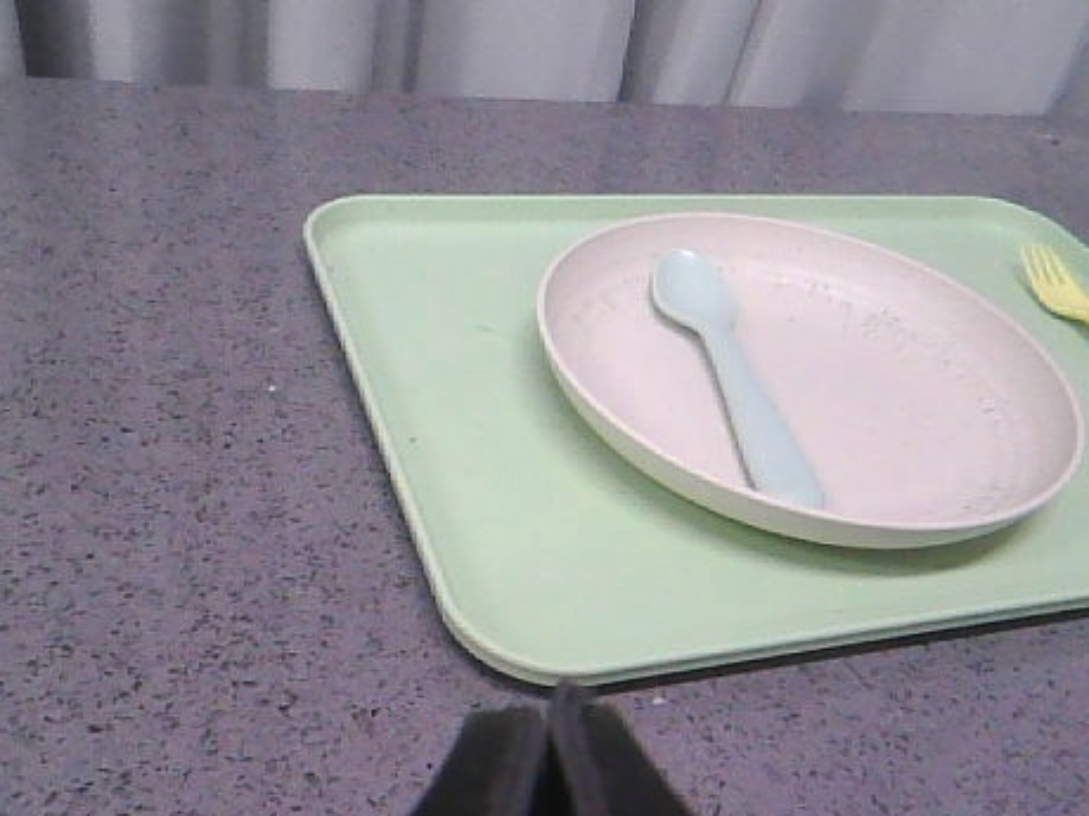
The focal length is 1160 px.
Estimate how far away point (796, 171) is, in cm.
61.9
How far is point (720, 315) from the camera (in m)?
0.462
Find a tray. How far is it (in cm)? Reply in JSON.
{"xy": [574, 568], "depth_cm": 35.3}
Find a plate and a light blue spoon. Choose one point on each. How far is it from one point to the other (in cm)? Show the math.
Plate: at (931, 415), depth ≈ 44.1 cm
Light blue spoon: at (690, 294), depth ≈ 46.9 cm
Difference in the image plane ≈ 10.2 cm
Depth difference = 46.9 - 44.1 = 2.8 cm
Total distance = sqrt(difference in the image plane^2 + depth difference^2) = sqrt(10.2^2 + 2.8^2) = 10.6 cm
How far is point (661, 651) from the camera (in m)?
0.332
